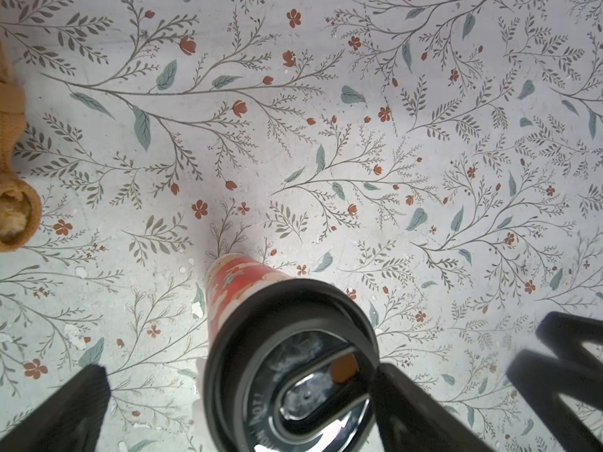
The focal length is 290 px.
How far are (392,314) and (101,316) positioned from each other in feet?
1.026

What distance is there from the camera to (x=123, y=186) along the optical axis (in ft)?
0.780

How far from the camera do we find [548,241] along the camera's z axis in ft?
1.447

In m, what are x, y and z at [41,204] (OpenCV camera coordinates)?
(-0.228, -0.018, 0.213)

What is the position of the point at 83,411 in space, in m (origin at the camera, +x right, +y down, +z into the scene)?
(-0.059, 0.048, 0.069)

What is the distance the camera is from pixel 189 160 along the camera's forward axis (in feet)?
0.848

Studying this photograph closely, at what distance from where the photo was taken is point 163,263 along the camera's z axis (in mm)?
258

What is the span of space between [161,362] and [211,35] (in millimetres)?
303

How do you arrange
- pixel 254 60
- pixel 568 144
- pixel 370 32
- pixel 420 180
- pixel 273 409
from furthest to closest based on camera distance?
pixel 568 144 → pixel 420 180 → pixel 370 32 → pixel 254 60 → pixel 273 409

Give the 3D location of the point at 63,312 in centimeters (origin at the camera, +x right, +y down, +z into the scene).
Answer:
(-21.8, 7.5, 22.7)

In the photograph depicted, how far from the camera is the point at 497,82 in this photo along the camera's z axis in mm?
387

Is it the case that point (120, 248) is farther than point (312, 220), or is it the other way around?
point (312, 220)

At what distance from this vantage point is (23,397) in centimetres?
22.1

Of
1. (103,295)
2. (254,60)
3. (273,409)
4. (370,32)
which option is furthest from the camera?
(370,32)

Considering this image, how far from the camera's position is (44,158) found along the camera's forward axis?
211 mm

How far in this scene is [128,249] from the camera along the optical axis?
24.4cm

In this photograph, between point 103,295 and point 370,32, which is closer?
point 103,295

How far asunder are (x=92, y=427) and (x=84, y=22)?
0.293 m

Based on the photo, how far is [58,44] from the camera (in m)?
0.208

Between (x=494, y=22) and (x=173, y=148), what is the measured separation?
0.396 metres

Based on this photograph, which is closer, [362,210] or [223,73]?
[223,73]

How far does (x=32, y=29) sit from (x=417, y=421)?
349mm

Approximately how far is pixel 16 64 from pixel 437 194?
440 millimetres
